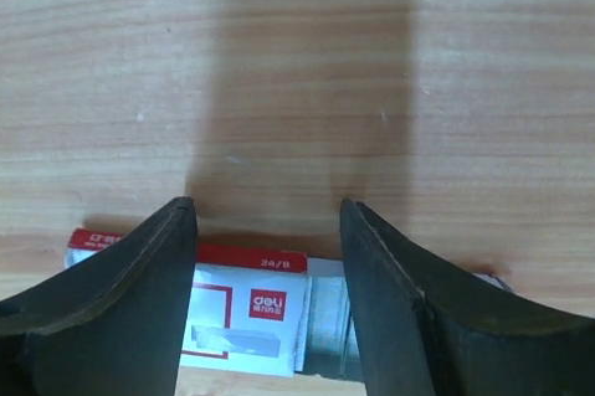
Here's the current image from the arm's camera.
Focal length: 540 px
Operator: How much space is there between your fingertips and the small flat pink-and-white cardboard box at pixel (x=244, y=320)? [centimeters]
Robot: 3.1 centimetres
